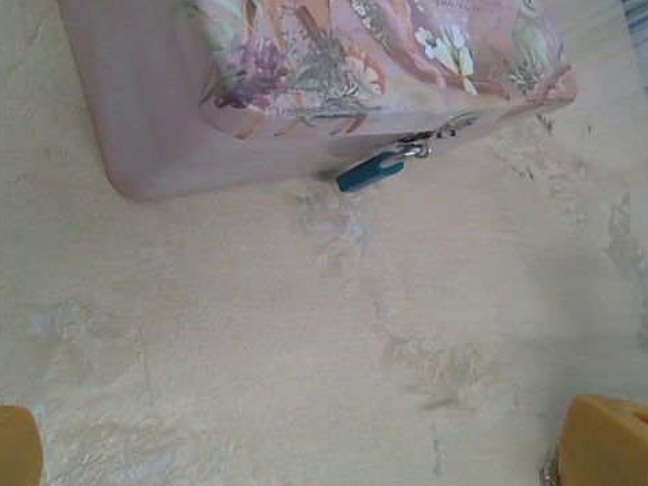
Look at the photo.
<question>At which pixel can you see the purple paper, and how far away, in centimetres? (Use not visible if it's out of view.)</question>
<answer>not visible</answer>
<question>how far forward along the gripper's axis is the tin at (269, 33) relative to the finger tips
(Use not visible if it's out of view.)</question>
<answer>~8.8 cm</answer>
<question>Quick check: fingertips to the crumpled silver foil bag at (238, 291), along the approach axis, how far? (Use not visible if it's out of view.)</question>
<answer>not visible</answer>
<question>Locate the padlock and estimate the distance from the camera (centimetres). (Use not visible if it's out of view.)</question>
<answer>(373, 170), 24.6 cm</answer>
